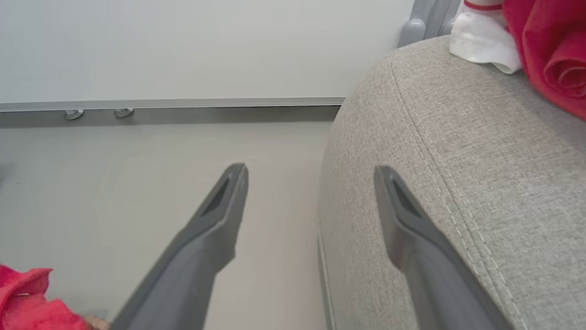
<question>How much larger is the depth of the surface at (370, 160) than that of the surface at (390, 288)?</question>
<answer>Approximately 1.8 in.</answer>
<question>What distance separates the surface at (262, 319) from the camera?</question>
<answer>Approximately 16.8 in.</answer>
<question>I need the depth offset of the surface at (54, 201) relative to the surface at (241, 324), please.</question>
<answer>Approximately 4.6 in.</answer>
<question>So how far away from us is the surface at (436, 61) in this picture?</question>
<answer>Approximately 9.2 in.</answer>
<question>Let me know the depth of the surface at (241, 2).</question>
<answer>Approximately 18.6 in.</answer>
